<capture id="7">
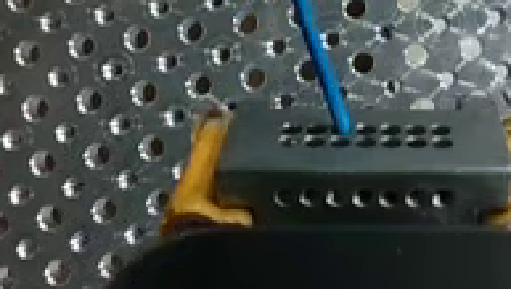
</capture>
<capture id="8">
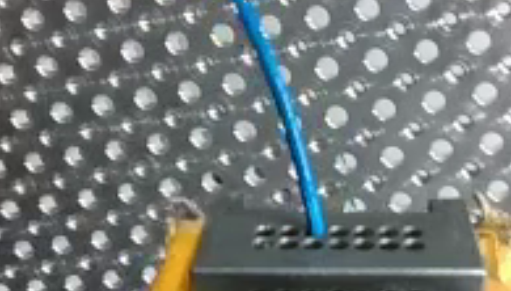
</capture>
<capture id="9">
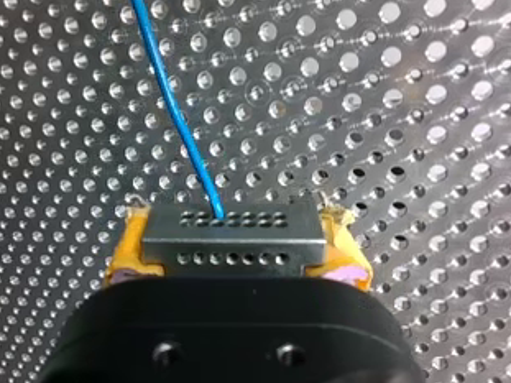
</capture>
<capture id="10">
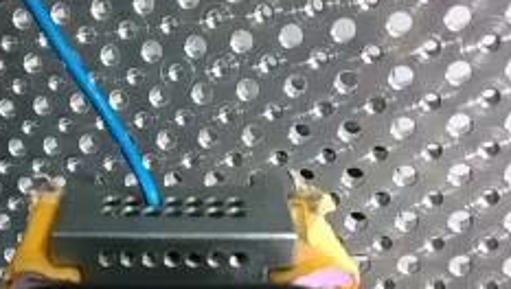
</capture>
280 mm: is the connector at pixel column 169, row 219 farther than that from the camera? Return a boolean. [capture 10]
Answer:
False
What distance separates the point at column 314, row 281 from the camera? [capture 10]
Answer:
Roughly 116 mm.
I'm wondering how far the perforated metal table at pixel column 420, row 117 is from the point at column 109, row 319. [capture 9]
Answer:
Approximately 211 mm.
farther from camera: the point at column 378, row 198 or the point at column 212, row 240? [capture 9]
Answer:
The point at column 378, row 198, I'd say.
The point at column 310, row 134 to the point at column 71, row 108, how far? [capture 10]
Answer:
Just about 111 mm.
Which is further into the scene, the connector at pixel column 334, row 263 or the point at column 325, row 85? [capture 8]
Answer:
Probably the point at column 325, row 85.
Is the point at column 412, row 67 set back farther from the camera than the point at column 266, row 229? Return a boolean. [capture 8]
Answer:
True
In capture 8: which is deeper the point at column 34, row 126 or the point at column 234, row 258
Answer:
The point at column 34, row 126, by depth.
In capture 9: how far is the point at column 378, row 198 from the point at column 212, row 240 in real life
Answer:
roughly 180 mm
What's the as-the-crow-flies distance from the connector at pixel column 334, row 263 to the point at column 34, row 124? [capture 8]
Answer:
Roughly 272 mm in a straight line.
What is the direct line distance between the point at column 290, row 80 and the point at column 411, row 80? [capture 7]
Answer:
My estimate is 45 mm.
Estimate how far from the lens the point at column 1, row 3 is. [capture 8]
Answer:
It's roughly 350 mm from the lens.
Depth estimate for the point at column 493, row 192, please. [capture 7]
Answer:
Somewhere near 109 mm.
